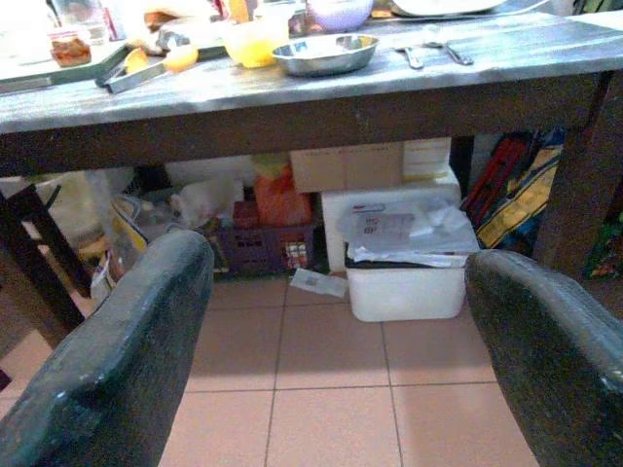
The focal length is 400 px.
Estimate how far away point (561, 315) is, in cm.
6.8
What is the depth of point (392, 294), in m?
1.029
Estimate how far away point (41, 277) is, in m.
0.843
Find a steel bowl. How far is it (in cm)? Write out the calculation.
Position in the image: (306, 58)
Endpoints: (276, 59), (374, 51)
Size in the image = √((374 − 276)² + (59 − 51)²) = 98 px
Real size ≈ 13.0 cm
Depth = focal length × real size ÷ size in the image = 400 × 13.0 ÷ 98 = 53.1 cm
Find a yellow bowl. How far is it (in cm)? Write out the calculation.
Position in the image: (251, 41)
Endpoints: (226, 50), (288, 37)
Size in the image = √((288 − 226)² + (50 − 37)²) = 63 px
Real size ≈ 9.9 cm
Depth = focal length × real size ÷ size in the image = 400 × 9.9 ÷ 63 = 62.9 cm
